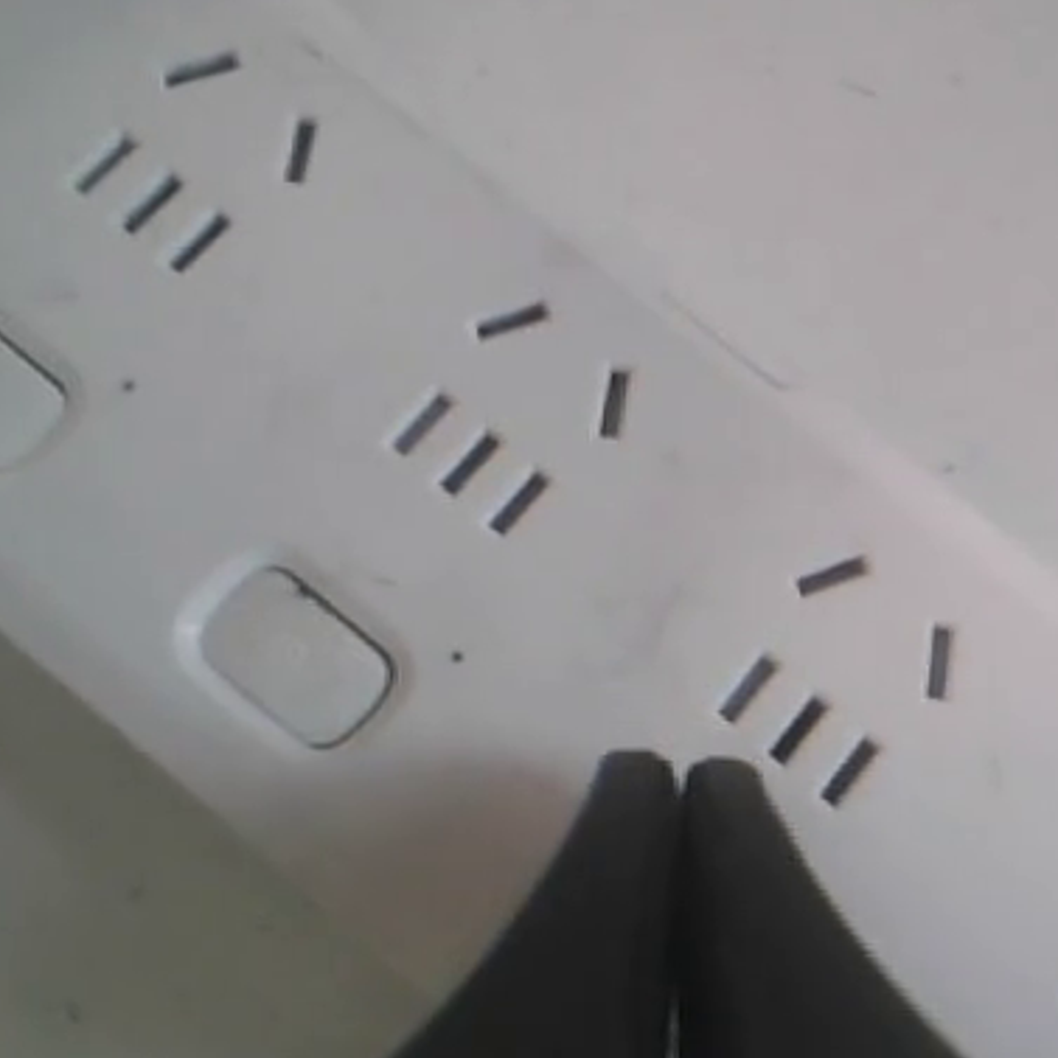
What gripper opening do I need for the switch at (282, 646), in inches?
about 0.4 in
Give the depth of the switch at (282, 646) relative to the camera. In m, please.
about 0.124 m
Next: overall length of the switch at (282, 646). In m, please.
about 0.017 m
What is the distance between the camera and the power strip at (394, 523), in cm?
about 12.7 cm
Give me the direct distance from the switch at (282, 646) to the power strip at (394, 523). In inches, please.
about 0.6 in
